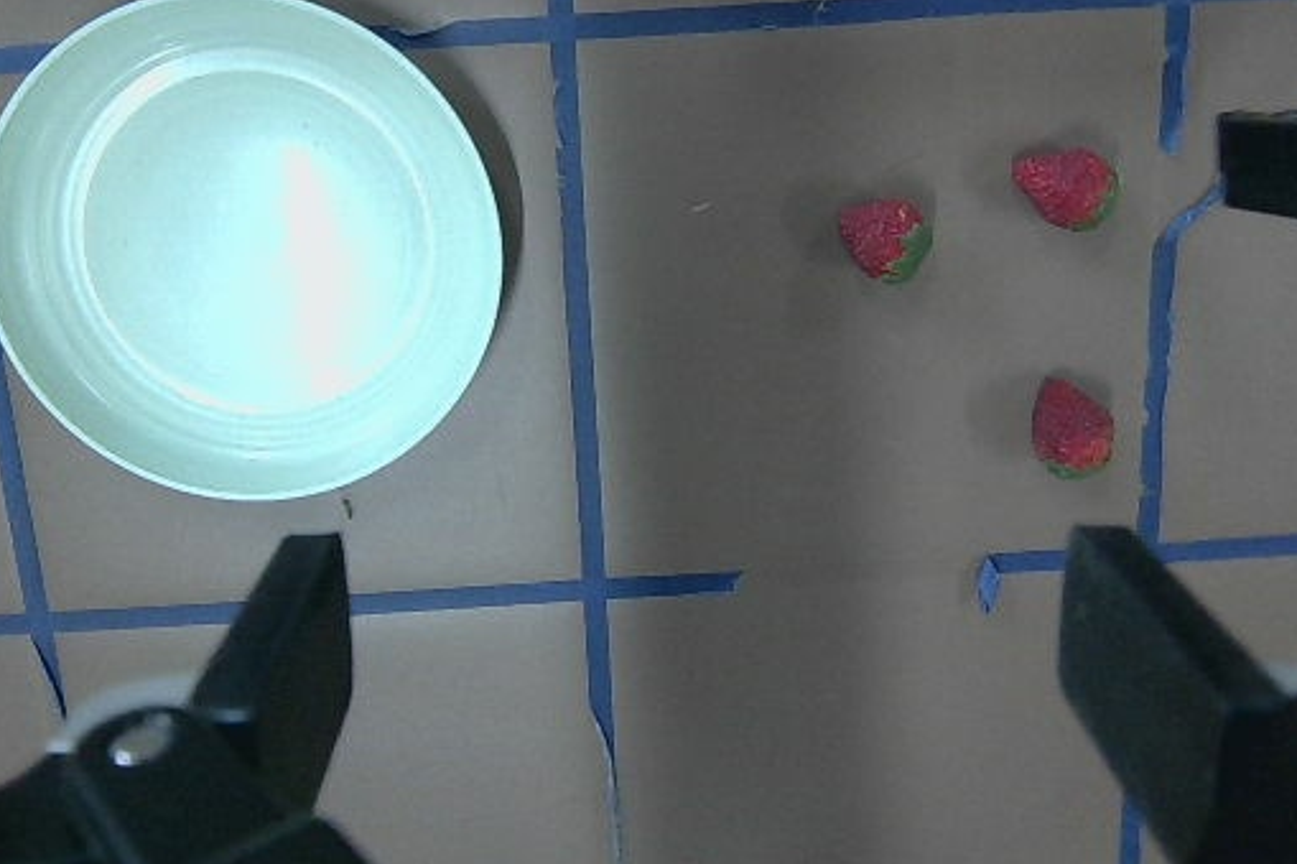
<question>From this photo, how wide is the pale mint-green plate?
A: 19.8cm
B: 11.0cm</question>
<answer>A</answer>
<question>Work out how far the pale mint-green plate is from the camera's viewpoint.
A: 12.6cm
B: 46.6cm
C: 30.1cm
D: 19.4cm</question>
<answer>B</answer>
